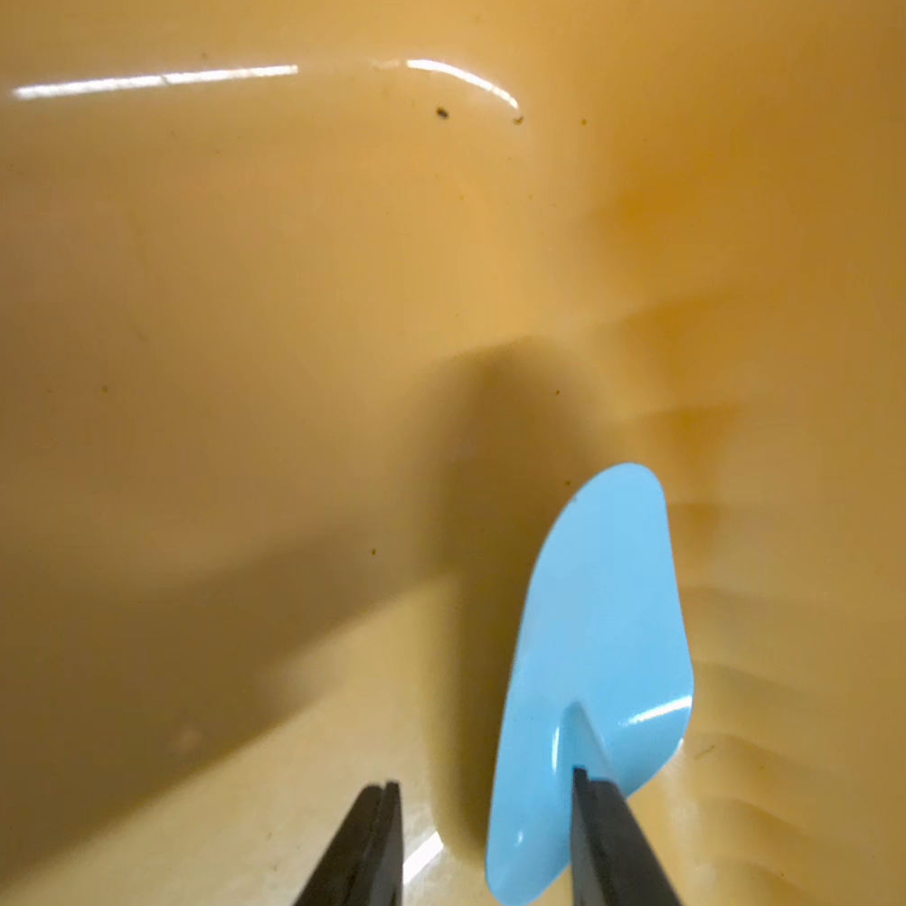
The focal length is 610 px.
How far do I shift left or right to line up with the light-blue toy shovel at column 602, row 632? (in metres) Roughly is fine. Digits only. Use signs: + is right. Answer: +0.03
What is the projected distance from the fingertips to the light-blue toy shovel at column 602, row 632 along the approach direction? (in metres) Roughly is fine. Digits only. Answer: 0.04
